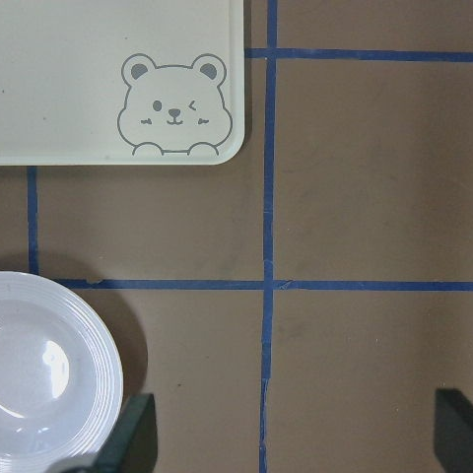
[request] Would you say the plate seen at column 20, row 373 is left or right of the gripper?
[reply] Left
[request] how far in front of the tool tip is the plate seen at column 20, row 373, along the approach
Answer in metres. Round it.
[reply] Approximately 0.31 m
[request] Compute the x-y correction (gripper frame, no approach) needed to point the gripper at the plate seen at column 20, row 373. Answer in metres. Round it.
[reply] Left by 0.26 m; down by 0.12 m
